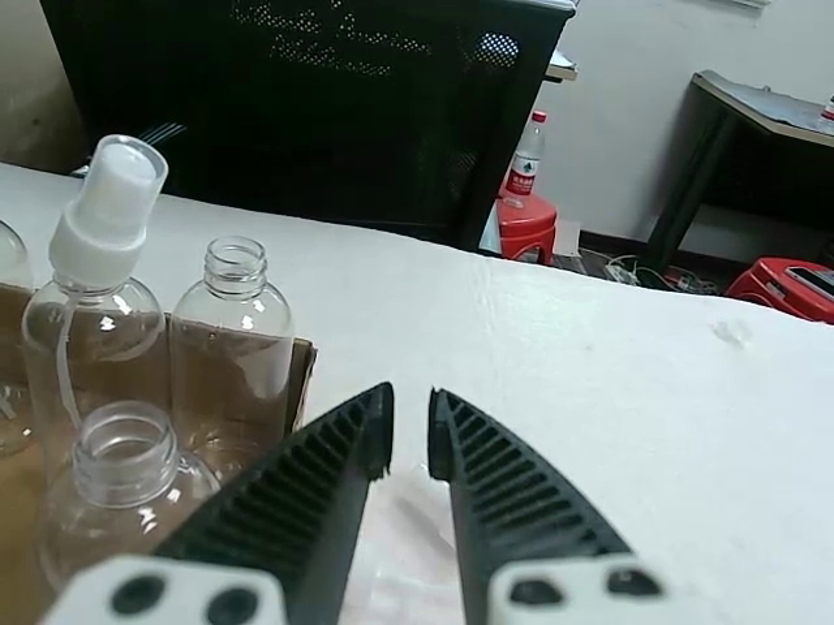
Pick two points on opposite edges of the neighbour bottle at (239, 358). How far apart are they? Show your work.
Real size ~ 4.4 cm
Endpoints: (170, 360), (291, 357)
Size in pixels = sqrt((291 - 170)**2 + (360 - 357)**2) = 121 px
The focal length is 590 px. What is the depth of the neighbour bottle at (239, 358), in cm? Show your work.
Distance from the camera = focal length * real size / size in pixels = 590 * 4.4 / 121 = 21.5 cm
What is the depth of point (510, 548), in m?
0.087
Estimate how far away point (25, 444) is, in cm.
25.0
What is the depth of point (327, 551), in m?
0.094
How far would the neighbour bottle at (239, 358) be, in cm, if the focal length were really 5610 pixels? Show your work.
Distance from the camera = focal length * real size / size in pixels = 5610 * 4.4 / 121 = 204.0 cm
